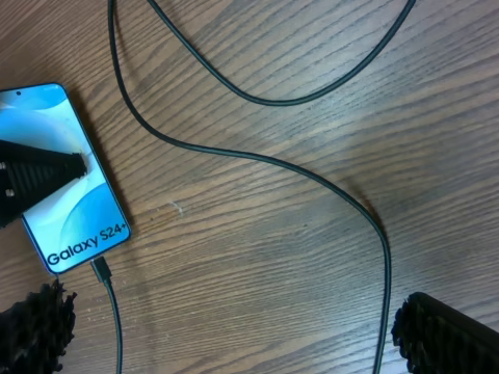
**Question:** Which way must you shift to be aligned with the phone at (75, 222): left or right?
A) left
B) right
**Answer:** A

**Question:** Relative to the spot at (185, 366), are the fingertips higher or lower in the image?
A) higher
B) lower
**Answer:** A

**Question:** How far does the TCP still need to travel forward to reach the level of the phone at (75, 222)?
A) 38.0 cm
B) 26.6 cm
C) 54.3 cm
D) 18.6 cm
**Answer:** D

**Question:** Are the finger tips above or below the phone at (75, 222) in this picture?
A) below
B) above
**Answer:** A

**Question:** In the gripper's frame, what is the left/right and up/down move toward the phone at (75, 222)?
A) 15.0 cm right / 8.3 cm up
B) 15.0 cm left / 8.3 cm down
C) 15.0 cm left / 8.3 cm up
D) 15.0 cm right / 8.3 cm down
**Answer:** B

